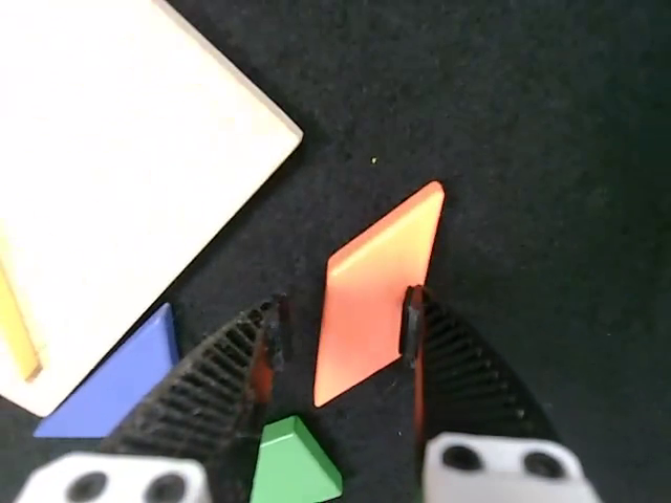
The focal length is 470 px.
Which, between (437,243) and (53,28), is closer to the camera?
(53,28)

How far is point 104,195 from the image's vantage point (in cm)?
12.6

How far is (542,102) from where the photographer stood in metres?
0.117

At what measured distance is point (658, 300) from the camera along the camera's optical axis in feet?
0.470

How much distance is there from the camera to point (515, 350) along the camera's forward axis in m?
0.151

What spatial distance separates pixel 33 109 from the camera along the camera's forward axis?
11.8cm

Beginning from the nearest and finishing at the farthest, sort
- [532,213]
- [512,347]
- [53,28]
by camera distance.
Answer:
[53,28]
[532,213]
[512,347]

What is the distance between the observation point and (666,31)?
111mm

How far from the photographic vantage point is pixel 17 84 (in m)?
0.115

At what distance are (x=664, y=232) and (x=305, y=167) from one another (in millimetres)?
101

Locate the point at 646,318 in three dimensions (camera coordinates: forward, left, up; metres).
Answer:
(0.146, -0.097, -0.022)

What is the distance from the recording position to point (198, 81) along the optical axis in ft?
0.374

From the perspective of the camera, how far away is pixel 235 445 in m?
0.082

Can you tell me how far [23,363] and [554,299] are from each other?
0.532 ft

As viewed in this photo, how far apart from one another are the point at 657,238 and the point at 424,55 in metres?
0.085

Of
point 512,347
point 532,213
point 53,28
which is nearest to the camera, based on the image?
point 53,28

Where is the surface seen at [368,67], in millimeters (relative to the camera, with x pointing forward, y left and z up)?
(114, -9, 42)

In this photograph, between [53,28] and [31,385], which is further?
[31,385]

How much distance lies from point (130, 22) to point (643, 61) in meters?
0.120

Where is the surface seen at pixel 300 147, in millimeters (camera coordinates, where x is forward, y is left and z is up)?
(122, 8, 25)

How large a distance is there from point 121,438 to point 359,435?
0.338 ft

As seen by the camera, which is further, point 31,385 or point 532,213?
point 31,385

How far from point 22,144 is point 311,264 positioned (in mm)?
81
